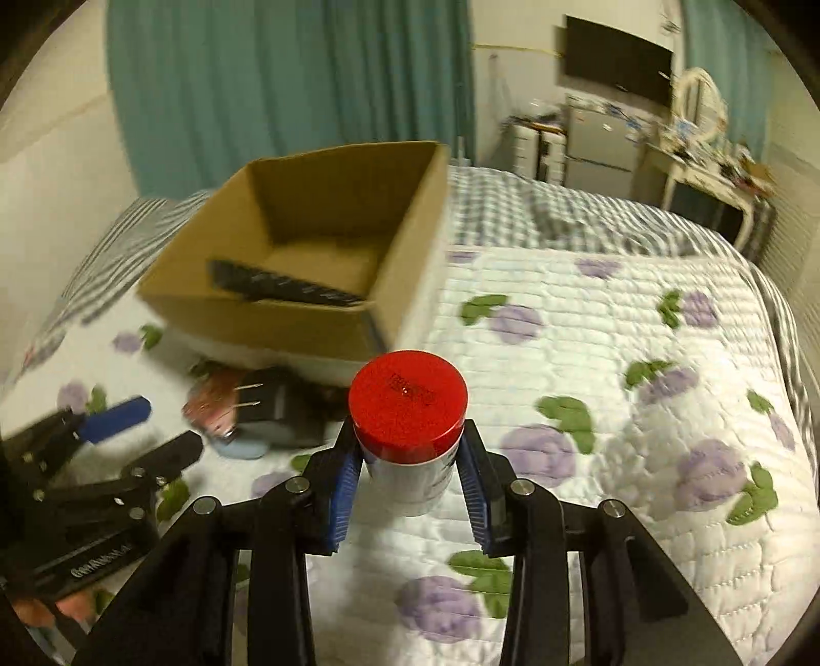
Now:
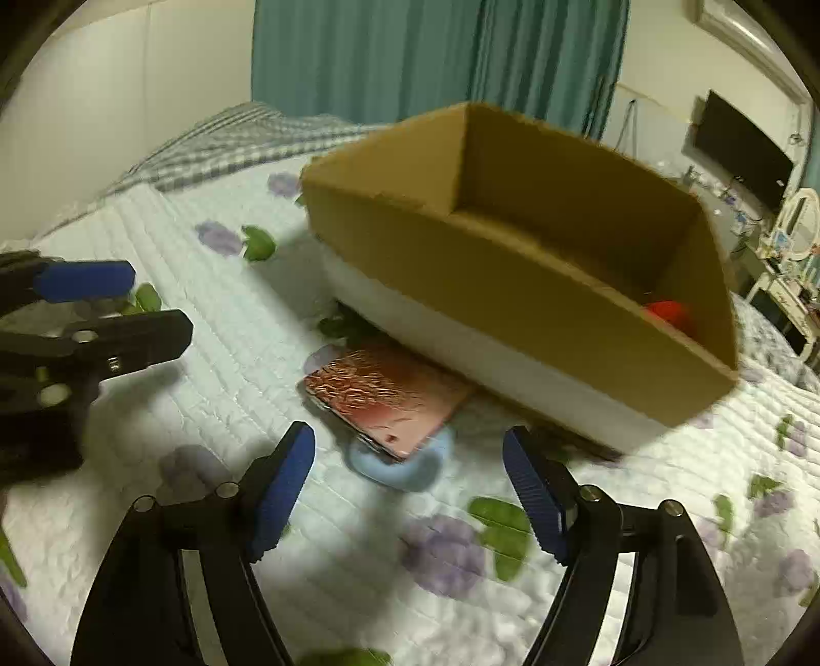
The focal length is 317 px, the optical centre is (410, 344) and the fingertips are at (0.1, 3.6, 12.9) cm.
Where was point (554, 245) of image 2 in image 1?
[349, 241]
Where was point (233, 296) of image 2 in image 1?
[141, 376]
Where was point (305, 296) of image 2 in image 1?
[181, 357]
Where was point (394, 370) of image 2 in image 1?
[226, 384]
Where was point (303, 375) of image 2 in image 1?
[182, 407]
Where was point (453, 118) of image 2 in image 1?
[239, 180]
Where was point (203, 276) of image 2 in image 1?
[120, 373]
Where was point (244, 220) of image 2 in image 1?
[141, 322]
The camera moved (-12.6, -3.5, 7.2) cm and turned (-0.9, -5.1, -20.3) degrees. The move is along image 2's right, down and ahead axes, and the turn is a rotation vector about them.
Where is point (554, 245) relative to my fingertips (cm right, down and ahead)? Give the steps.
In image 1: (349, 241)
Lens distortion: too large to triangulate
Depth ≈ 25.7 cm
Right of the camera ≈ 13.1 cm
Down from the camera ≈ -9.0 cm
Offset = (right, down, depth) − fingertips = (13.1, -9.0, 25.7) − (0.1, 3.6, 12.9) = (13.0, -12.6, 12.8) cm
Between the fingers? no
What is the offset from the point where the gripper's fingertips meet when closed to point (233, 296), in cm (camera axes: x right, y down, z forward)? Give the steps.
In image 1: (141, 376)
Lens distortion: too large to triangulate
Depth ≈ 17.9 cm
Right of the camera ≈ -11.3 cm
Down from the camera ≈ -3.0 cm
Offset = (right, down, depth) − fingertips = (-11.3, -3.0, 17.9) − (0.1, 3.6, 12.9) = (-11.4, -6.6, 5.0) cm
Between the fingers? no
